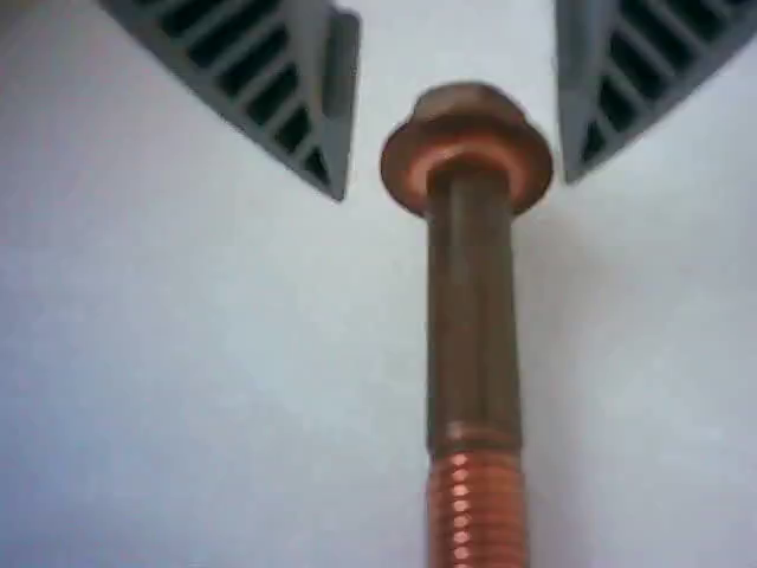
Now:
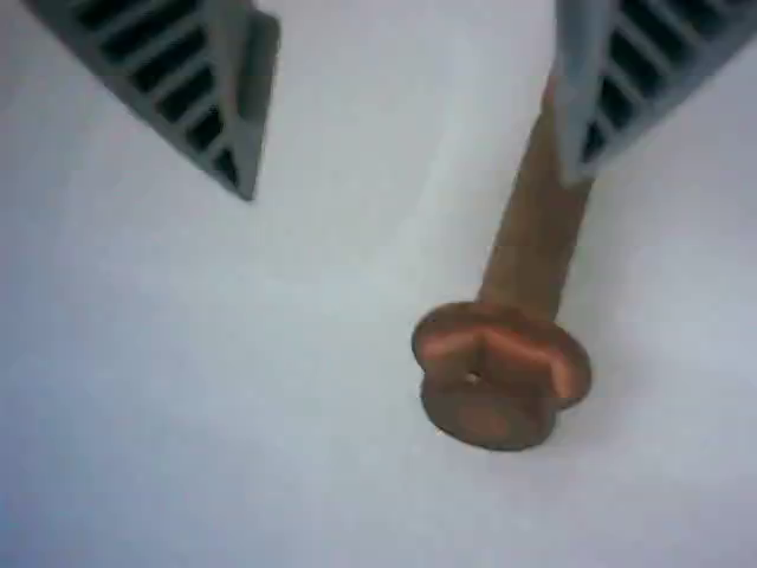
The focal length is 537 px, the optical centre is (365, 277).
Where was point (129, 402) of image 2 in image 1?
out of view
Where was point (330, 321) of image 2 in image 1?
[126, 337]
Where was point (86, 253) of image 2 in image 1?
out of view
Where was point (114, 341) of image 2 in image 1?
out of view
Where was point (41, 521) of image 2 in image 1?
out of view
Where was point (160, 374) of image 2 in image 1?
out of view
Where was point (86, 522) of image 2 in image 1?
out of view
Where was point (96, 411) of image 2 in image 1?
out of view
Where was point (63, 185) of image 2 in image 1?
out of view
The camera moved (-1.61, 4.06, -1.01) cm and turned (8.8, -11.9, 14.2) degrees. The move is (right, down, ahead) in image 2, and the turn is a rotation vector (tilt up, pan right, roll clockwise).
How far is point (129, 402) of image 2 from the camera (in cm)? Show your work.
In image 1: out of view, so can't triangulate
Depth ≈ 17.1 cm
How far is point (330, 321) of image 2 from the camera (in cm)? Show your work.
In image 1: (126, 337)
Lens distortion: small
With the camera's turn undone = (126, 337) rotated by (-8.8, 11.9, -14.2) degrees = (274, 458)
Parallax in y = 458 - 321 = 137 px
Pixels from centre = 458 - 277 = 181 px
Depth = (focal length * move down - pixels from centre * move ahead) / parallax = (537 * 4.06 - 181 * (-1.01)) / 137 = (2180.22 - (-182.81)) / 137 = 2363.03 / 137 = 17.2 cm
